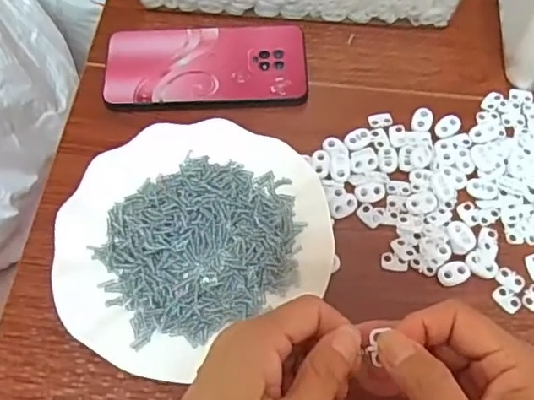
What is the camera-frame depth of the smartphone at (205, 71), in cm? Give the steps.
Edge pixels: (105, 70), (306, 64)
Physical size across the view ≈ 16.6 cm
Size in the image = √((306 − 105)² + (70 − 64)²) = 201 px
Focal length ≈ 570 px
Distance from the camera = focal length × physical size / size in the image = 570 × 16.6 / 201 = 47.1 cm
